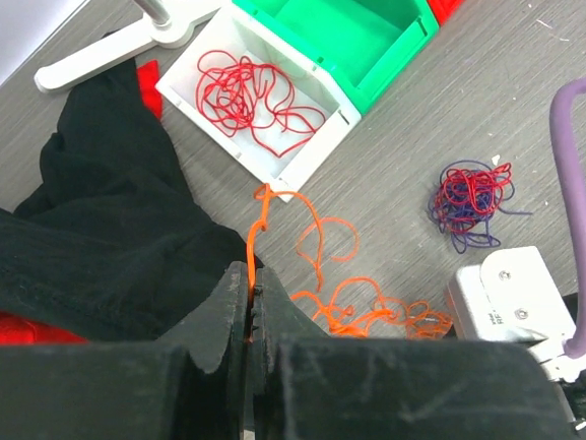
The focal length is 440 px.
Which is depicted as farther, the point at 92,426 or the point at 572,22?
the point at 572,22

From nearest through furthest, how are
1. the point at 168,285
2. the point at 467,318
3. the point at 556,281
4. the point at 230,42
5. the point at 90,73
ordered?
the point at 467,318, the point at 168,285, the point at 556,281, the point at 230,42, the point at 90,73

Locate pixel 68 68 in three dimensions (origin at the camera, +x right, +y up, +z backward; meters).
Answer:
(-0.284, 0.192, -0.530)

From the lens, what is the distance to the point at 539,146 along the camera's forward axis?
464 millimetres

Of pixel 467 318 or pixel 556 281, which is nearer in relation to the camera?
pixel 467 318

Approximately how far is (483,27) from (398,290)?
297 mm

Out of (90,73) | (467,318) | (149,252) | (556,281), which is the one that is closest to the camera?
(467,318)

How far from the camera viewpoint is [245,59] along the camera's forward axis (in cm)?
50.3

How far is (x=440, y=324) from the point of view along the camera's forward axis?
0.456 meters

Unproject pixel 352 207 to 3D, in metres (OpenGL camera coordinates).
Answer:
(0.064, 0.013, -0.485)

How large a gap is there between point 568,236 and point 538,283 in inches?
10.63

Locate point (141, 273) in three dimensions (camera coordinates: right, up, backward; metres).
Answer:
(-0.081, -0.029, -0.230)

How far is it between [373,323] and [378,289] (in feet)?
0.119

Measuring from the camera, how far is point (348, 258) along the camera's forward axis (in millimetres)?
479

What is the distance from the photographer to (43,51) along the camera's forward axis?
583 mm

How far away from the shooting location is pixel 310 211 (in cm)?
49.1

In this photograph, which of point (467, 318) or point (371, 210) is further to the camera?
point (371, 210)

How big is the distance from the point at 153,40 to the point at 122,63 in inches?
2.16

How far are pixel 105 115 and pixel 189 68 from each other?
0.442 feet

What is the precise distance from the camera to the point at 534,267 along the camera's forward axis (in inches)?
8.92

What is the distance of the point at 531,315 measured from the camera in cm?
21.4

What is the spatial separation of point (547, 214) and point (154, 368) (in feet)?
1.631

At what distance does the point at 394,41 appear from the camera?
19.69 inches
